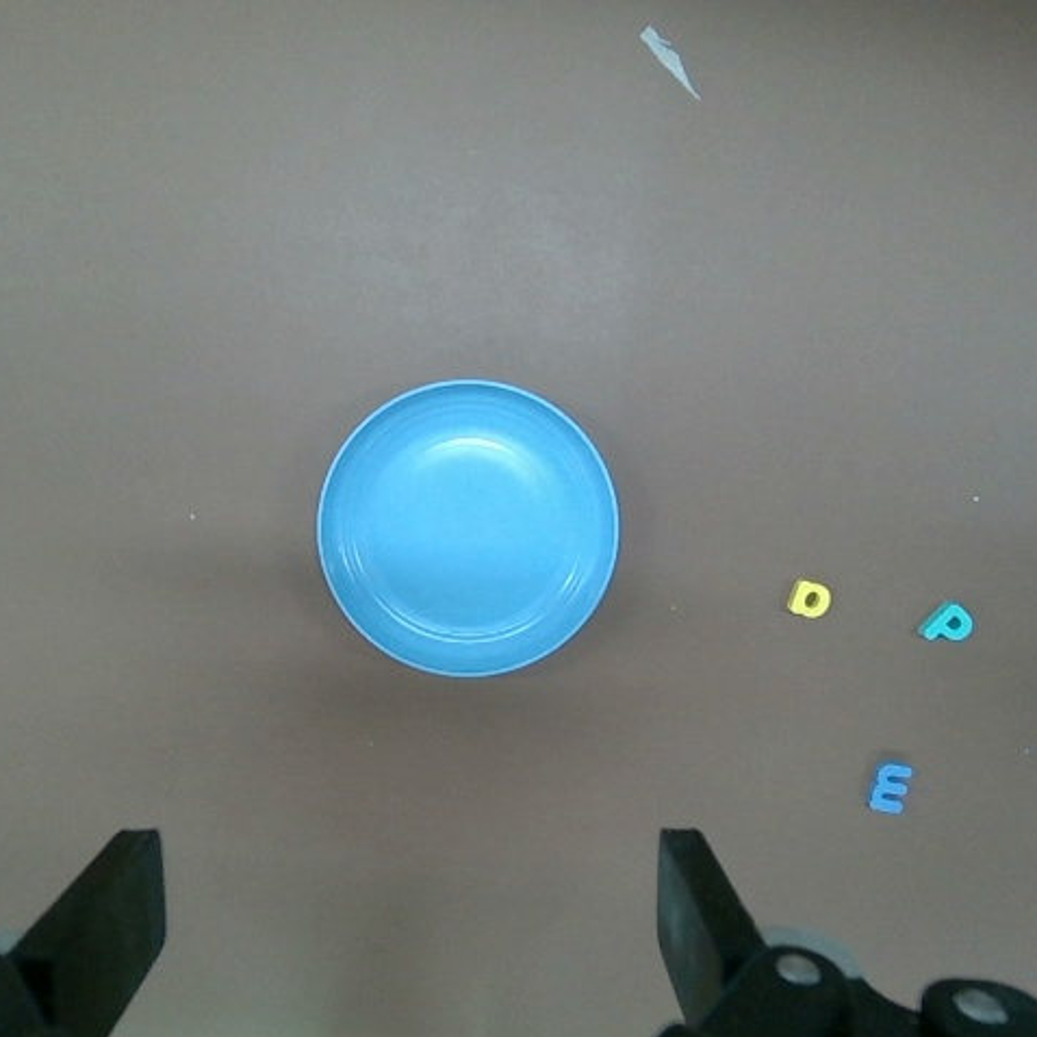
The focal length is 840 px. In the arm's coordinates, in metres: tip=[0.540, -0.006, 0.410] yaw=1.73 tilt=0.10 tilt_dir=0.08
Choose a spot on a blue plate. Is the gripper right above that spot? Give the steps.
Blue plate: at (467, 530)
Going straight down, the gripper lands at: (456, 506)
Offset right in the picture ≈ 0.007 m
Offset up in the picture ≈ -0.016 m
Picture right, in the arm's axes = (cos(yaw), sin(yaw)) = (cos(1.73), sin(1.73)) = (-0.159, 0.987)
Picture up, in the arm's axes = (-sin(yaw), cos(yaw)) = (-0.987, -0.159)
Move = offset right × picture right + offset up × picture up = 0.007 × (-0.159, 0.987) + (-0.016) × (-0.987, -0.159) = (0.015, 0.009) m
New position = tip + move = (0.540, -0.006) + (0.015, 0.009) = (0.555, 0.003) m
Length of the move = √(0.015² + 0.009²) = 0.017 m
Lined up (within 0.02 m)? 0.017 < 0.02, so yes
